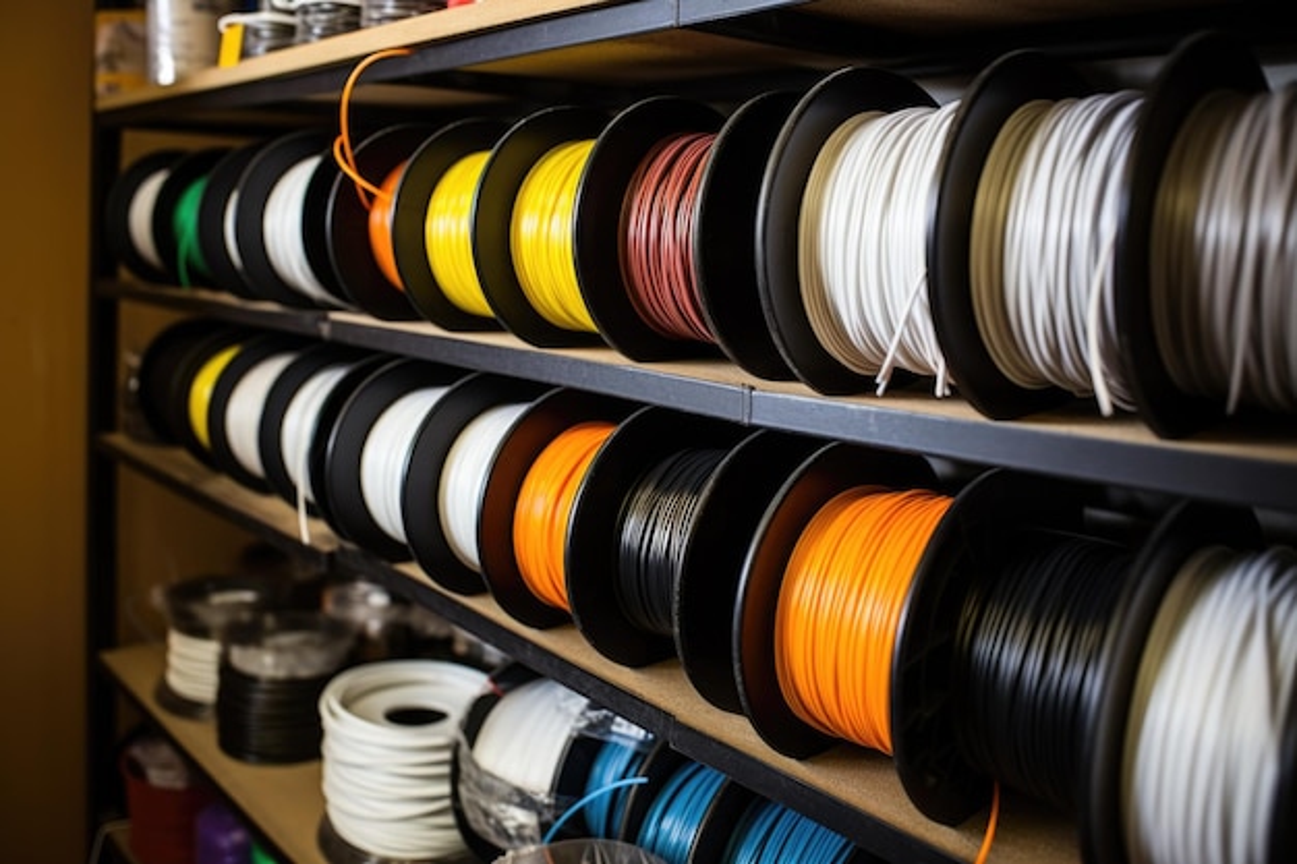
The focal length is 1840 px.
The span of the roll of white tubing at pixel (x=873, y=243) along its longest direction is 16 cm.
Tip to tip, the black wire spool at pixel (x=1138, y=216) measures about 20 cm.
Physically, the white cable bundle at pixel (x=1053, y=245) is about 15 cm in length.
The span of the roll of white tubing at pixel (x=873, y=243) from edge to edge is 7 cm.
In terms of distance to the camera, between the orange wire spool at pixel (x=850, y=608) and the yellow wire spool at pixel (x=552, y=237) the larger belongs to the yellow wire spool.
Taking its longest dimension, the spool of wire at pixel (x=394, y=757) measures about 17 cm.
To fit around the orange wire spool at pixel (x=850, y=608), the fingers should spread 8 cm.
